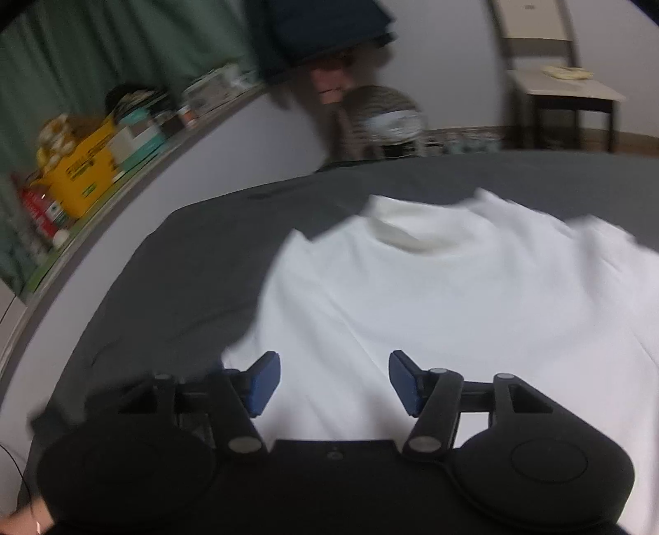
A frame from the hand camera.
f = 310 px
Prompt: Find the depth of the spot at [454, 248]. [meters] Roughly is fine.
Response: 0.30

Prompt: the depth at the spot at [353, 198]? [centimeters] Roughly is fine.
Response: 46

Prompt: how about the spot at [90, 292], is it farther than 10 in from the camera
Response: Yes.

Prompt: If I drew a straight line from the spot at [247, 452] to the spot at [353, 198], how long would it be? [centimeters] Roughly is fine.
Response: 45

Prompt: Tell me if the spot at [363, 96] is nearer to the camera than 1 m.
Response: No.

